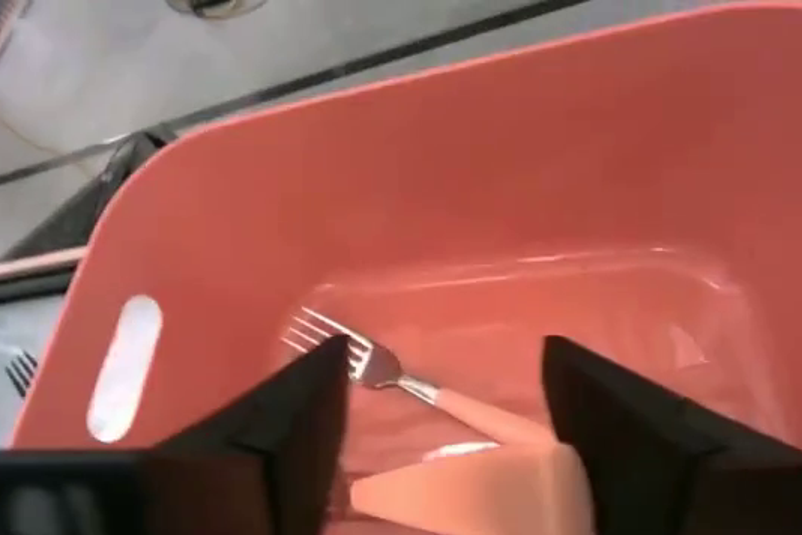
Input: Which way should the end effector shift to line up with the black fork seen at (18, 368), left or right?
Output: Left.
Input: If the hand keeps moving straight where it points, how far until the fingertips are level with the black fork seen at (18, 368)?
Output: 0.208 metres.
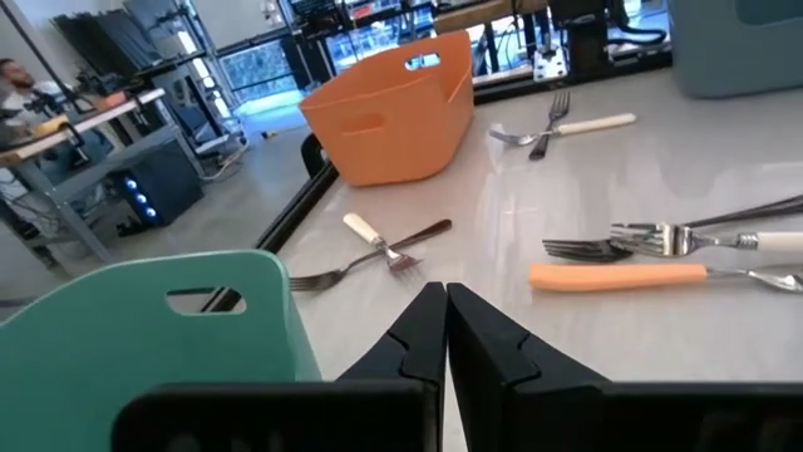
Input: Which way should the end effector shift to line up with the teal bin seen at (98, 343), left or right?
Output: Left.
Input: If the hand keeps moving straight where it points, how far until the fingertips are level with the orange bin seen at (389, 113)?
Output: 0.373 metres.
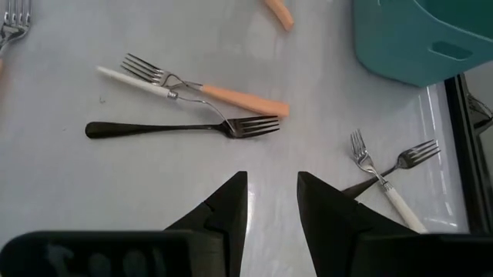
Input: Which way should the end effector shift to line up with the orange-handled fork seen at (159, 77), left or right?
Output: Left.
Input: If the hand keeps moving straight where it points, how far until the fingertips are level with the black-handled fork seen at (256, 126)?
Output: 0.192 metres.
